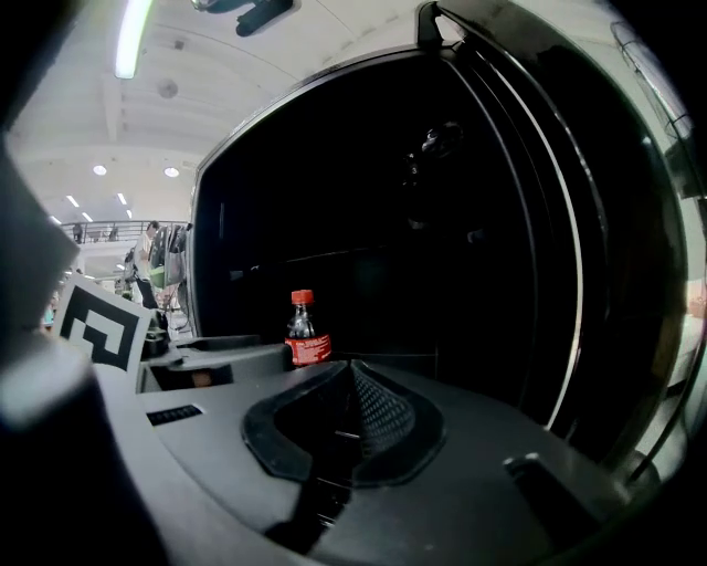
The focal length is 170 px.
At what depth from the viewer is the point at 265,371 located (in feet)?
0.41

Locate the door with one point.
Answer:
(530, 243)
